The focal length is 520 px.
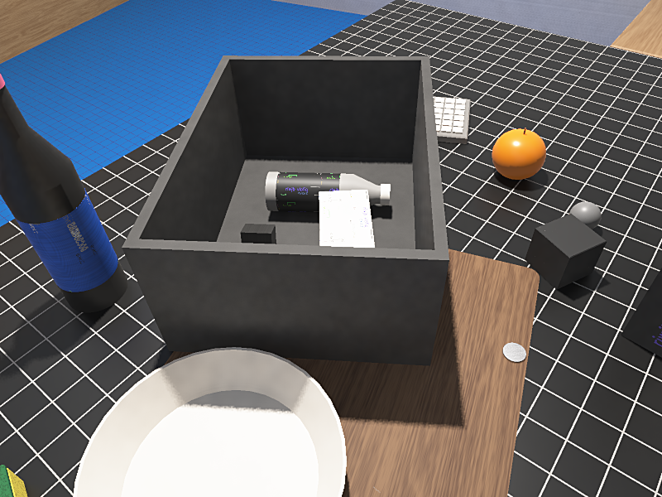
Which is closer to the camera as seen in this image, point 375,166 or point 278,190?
point 278,190

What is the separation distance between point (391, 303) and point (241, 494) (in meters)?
0.227

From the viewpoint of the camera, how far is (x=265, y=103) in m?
0.798

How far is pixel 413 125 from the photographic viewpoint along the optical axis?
0.801 m

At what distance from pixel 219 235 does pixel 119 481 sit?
0.343 m

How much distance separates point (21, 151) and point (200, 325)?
0.807ft

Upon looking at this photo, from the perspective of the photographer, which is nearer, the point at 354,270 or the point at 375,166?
the point at 354,270

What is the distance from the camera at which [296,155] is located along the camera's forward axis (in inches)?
33.89

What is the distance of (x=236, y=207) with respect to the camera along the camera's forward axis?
774 millimetres

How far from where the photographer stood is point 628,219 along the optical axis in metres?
0.728

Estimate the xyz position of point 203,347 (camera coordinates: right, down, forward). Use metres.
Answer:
(-0.145, 0.113, 0.589)

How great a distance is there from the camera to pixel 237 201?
30.86 inches

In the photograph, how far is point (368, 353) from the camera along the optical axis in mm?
567

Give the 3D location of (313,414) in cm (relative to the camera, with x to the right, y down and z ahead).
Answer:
(-1.8, 16.5, 51.5)

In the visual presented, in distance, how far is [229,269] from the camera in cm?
48.9

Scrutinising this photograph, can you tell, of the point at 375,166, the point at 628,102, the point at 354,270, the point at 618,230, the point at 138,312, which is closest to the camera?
the point at 354,270

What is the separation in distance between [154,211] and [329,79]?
0.365 meters
